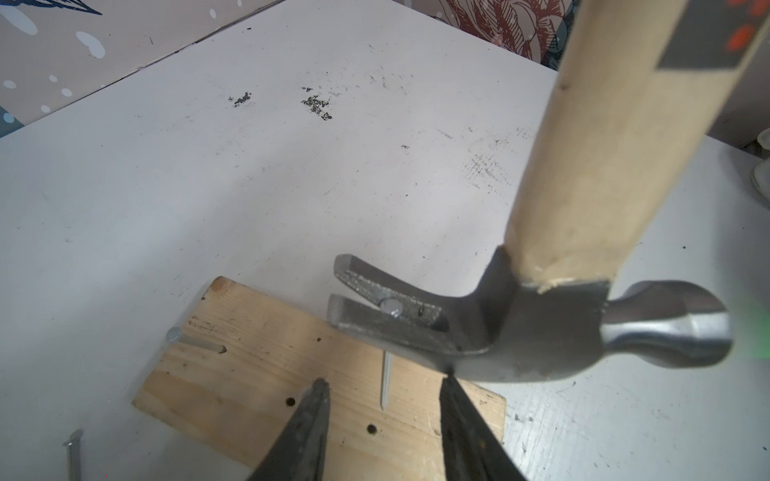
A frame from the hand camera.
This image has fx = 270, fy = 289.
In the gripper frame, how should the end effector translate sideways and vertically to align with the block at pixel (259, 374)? left 7.3 cm / down 5.3 cm
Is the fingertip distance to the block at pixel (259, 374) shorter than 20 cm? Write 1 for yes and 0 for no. 1
